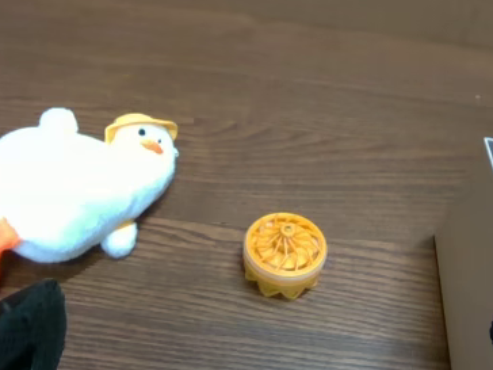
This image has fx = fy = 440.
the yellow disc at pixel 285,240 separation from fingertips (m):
0.182
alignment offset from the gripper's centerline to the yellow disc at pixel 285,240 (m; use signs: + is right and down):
(0.002, 0.102)
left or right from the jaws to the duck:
left
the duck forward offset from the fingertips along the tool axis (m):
0.131
